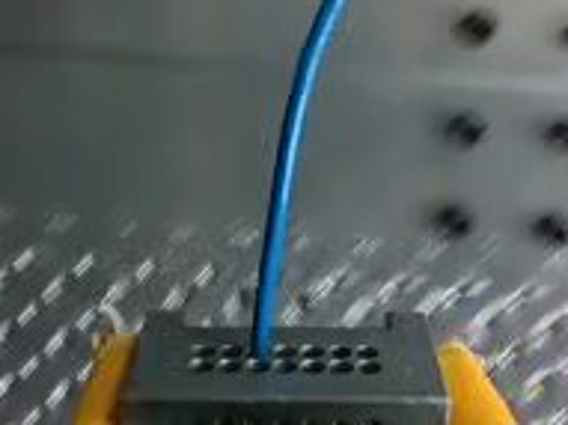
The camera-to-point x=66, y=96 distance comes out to 27.7 cm.
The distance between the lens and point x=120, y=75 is 27.5 cm.
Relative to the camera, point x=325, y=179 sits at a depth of 27.9 cm.
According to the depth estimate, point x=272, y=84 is 27.2 cm from the camera.
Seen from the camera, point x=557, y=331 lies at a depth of 28.8 cm.
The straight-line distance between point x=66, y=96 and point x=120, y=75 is 1.8 cm.
